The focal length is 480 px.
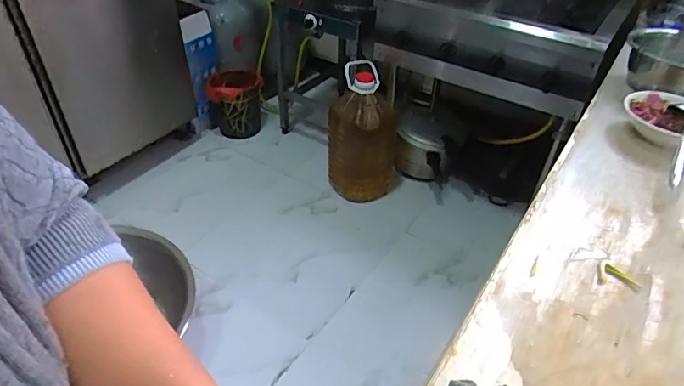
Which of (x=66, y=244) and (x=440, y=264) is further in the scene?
(x=440, y=264)

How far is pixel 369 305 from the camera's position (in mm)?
1433

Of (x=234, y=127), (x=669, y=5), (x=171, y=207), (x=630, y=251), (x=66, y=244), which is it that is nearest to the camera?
(x=66, y=244)

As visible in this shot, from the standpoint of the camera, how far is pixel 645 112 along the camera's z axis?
89.4 cm

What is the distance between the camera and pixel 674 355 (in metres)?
0.54

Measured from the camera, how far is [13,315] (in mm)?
228

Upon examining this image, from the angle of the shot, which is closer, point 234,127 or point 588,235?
point 588,235

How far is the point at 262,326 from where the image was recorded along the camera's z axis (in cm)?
135.9

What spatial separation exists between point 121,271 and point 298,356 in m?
1.03

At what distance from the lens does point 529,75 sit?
1.43m

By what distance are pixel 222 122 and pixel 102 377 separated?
177.8 cm

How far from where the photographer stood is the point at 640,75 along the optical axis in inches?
40.79

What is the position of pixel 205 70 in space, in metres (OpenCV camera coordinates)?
(-0.569, -0.509, 2.002)

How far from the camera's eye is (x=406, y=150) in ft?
5.71

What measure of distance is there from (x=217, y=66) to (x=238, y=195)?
0.68m

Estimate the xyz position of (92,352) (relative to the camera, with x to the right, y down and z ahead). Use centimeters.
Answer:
(-14.5, 9.2, 27.8)

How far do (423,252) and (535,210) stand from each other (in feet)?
2.87

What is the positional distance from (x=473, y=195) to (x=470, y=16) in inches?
24.37

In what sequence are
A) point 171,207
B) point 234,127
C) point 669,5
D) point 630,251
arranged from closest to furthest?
point 630,251 < point 669,5 < point 171,207 < point 234,127

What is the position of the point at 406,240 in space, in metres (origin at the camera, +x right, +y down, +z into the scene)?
(0.214, 0.157, 1.598)

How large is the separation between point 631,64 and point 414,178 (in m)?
0.84

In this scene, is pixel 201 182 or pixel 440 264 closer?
pixel 440 264

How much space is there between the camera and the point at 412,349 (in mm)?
1301
